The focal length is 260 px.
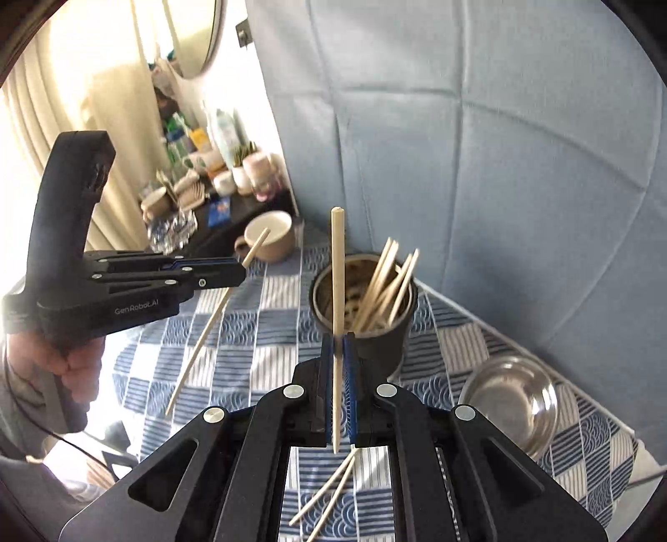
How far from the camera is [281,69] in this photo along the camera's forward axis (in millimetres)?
322

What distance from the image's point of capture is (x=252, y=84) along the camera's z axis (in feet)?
1.321

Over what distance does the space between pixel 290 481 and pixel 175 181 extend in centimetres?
86.0

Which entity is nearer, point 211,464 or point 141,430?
point 211,464

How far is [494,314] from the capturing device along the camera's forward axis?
33.0 cm

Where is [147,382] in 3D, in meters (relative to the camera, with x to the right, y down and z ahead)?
(-0.353, 0.201, 0.363)

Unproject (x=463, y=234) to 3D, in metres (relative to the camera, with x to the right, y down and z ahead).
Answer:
(0.166, -0.054, 0.296)

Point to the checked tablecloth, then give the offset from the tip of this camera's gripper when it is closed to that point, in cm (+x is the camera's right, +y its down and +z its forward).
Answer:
(259, 355), offset (-12.1, 8.9, 26.0)

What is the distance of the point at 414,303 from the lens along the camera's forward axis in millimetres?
231

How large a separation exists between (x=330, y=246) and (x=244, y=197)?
260mm

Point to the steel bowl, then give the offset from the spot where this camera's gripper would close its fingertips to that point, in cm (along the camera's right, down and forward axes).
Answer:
(513,400), offset (25.9, 14.2, 14.2)

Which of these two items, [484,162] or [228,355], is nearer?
[484,162]

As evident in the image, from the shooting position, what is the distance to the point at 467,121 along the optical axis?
0.196 m

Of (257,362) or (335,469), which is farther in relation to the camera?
(257,362)

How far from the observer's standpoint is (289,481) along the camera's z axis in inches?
10.05

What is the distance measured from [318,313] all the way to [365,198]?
236 millimetres

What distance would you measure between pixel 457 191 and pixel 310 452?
0.375 meters

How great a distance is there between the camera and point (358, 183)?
1.280 ft

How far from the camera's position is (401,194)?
0.334m
